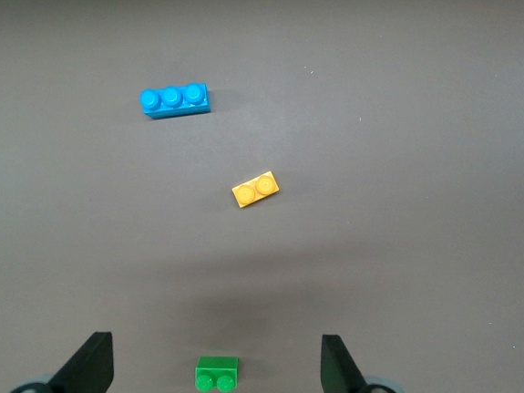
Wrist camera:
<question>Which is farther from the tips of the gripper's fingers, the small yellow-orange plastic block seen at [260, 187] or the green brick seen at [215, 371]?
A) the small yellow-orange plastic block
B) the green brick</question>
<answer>B) the green brick</answer>
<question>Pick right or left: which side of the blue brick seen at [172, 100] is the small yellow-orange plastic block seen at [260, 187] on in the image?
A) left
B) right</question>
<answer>B) right</answer>
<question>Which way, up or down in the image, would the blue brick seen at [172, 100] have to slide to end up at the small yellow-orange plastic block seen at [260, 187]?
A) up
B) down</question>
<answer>B) down</answer>
